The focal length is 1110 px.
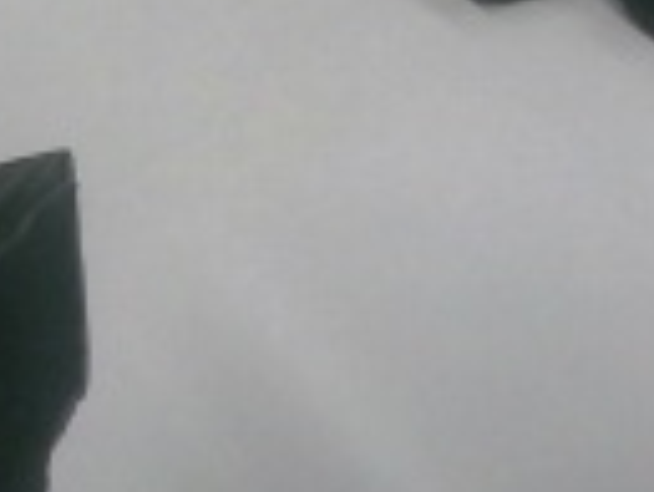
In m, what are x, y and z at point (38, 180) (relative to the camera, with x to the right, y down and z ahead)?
(-0.022, -0.005, 0.086)

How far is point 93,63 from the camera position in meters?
0.228

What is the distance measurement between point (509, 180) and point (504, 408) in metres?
0.047

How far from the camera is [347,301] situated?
0.603 ft

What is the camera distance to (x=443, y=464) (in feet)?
0.537

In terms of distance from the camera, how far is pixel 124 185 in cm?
20.6

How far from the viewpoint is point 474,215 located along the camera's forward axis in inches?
7.63

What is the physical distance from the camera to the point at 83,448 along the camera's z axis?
0.171 metres

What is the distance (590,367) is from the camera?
17.2 cm

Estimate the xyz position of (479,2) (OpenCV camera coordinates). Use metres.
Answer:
(0.033, -0.052, 0.231)

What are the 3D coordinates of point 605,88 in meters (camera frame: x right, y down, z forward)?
(0.055, -0.031, 0.212)

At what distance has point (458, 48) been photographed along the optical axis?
222mm

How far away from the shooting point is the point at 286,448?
6.61 inches
